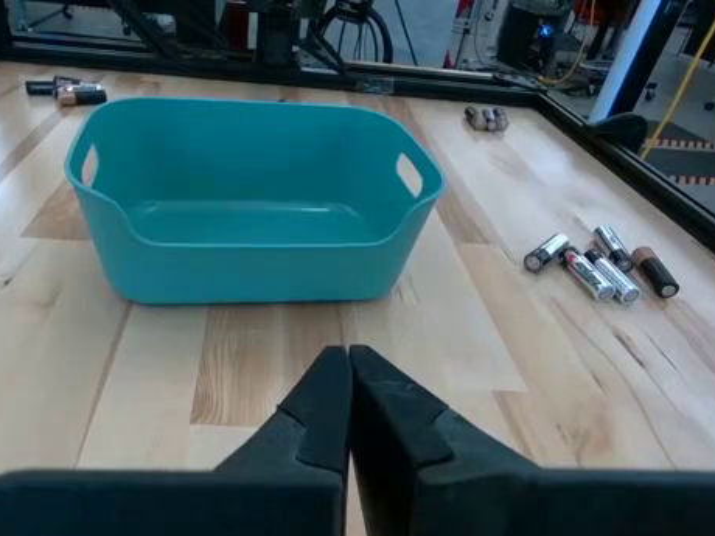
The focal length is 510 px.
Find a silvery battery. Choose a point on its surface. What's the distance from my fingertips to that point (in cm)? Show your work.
Where the fingertips would meet: pixel (341, 370), depth ≈ 10.9 cm
Silvery battery: pixel (588, 274), depth ≈ 35.0 cm
Ahead = object depth − fingertip depth = 35.0 − 10.9 = 24.1 cm
Right of the fingertips ≈ 19.6 cm
Down from the fingertips ≈ -2.6 cm
Distance = √(ahead² + right² + down²) = √(24.1² + 19.6² + (-2.6)²) = 31.2 cm
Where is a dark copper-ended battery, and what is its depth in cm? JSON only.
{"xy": [664, 285], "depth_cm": 34.8}
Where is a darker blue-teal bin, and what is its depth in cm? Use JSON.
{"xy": [252, 207], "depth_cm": 39.1}
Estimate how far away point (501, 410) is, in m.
0.257
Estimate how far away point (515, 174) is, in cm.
50.5
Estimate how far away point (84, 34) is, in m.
0.706
